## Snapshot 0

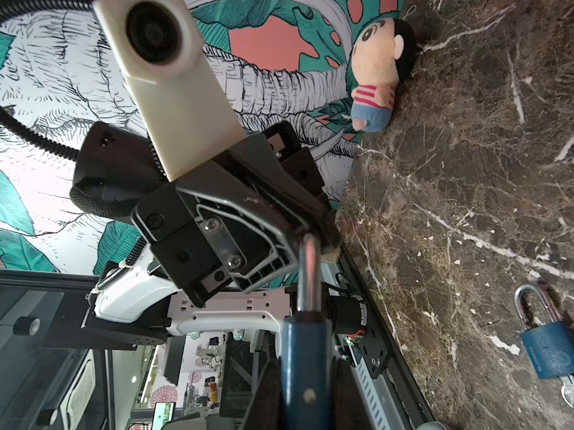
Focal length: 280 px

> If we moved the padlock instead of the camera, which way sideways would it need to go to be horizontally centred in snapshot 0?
Left.
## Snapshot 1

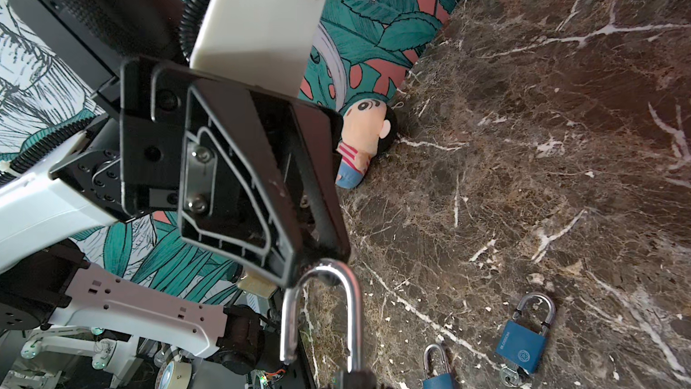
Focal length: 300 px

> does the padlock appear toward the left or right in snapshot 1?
Right.
